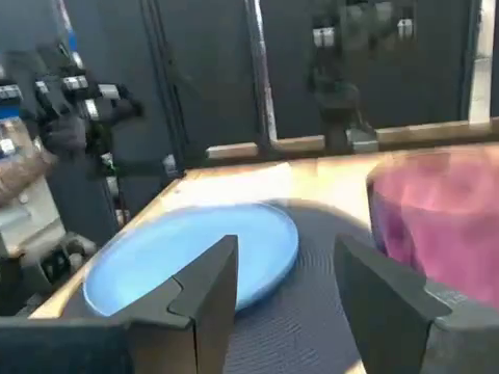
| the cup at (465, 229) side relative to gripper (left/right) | Right |
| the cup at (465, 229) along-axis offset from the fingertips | 4.0 cm |
